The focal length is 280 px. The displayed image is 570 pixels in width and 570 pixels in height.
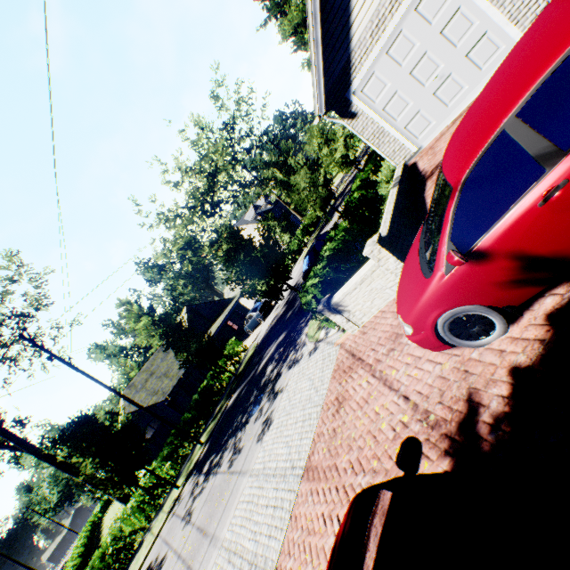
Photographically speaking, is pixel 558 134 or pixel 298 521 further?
pixel 298 521

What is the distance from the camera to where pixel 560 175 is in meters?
2.25

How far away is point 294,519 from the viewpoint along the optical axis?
5.88 metres

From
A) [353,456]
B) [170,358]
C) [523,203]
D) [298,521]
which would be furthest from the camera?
[170,358]

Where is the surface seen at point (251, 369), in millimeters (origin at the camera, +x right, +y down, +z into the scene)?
(-2227, 5611, 19000)

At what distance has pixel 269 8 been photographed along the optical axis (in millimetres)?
20391

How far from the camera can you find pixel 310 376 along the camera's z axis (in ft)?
31.5

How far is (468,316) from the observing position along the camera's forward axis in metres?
3.33

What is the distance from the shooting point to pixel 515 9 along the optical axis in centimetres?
694

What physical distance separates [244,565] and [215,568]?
5.87 feet

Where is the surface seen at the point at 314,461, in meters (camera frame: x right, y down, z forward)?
(0.67, 3.98, 6.41)

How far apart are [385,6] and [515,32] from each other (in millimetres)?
3345

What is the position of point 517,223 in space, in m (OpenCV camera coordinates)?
(2.08, -0.54, 2.54)

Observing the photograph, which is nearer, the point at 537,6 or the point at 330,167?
the point at 537,6

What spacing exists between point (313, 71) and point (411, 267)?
25.9 feet

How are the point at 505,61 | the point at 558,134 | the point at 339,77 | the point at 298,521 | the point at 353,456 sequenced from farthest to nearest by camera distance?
the point at 339,77 → the point at 298,521 → the point at 353,456 → the point at 505,61 → the point at 558,134

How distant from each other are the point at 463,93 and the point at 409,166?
234cm

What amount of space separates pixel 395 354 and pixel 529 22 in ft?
28.9

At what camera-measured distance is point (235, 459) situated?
1112 cm

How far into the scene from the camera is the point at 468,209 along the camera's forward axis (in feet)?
9.09

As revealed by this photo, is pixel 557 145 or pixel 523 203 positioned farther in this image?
pixel 523 203

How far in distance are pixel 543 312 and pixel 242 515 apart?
8629 millimetres

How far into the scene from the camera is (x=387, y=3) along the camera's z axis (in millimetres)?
7648
